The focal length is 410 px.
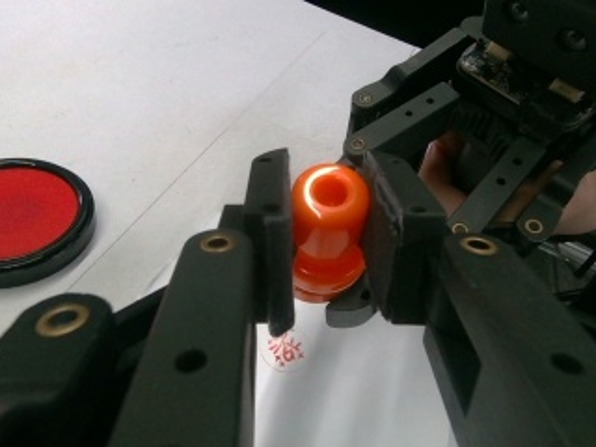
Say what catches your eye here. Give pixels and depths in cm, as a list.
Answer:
- orange stamp (328, 224): 9.4 cm

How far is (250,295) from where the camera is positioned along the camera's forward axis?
65 millimetres

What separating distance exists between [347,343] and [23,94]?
0.803ft

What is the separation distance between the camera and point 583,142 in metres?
0.13

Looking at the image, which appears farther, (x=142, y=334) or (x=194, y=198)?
(x=194, y=198)

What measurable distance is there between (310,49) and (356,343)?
0.30 m

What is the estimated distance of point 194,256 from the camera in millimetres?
72

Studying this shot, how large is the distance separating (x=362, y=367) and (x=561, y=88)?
0.454ft

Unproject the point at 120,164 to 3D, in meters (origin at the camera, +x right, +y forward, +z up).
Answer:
(-0.102, 0.232, 0.034)

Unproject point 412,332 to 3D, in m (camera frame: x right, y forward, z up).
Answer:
(0.059, 0.210, -0.057)

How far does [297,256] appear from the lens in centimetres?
10.1

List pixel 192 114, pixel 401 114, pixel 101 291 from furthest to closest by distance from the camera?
pixel 192 114 > pixel 101 291 > pixel 401 114

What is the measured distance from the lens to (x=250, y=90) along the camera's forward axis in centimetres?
31.7

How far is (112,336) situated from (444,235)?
0.06 m

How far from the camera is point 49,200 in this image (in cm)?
19.0

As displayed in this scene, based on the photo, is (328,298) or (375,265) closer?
(375,265)

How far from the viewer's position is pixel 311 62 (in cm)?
37.2

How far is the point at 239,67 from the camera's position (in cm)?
33.4
